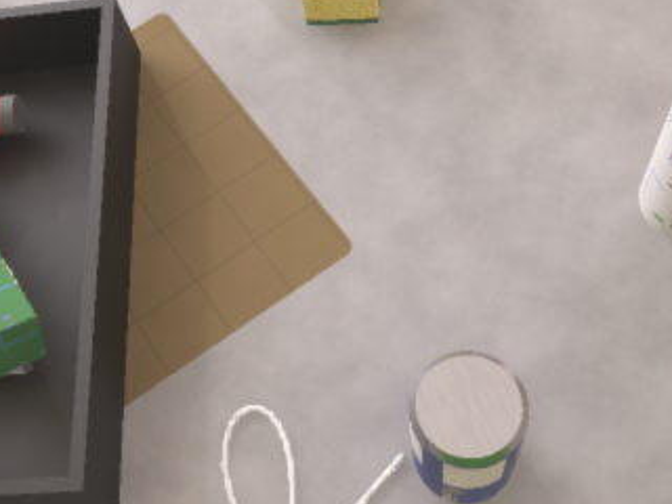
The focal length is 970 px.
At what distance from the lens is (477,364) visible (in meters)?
0.55

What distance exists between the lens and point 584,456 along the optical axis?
644mm

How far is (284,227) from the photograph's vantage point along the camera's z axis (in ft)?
2.40

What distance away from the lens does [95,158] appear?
0.69m

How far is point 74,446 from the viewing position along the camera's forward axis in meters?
0.60

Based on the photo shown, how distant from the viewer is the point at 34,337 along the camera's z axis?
25.38 inches

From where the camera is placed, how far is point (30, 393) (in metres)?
0.69

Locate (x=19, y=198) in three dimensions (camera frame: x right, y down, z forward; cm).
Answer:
(-25.2, -4.3, 76.3)

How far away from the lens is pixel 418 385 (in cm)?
54.9

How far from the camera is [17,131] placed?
75.7 centimetres
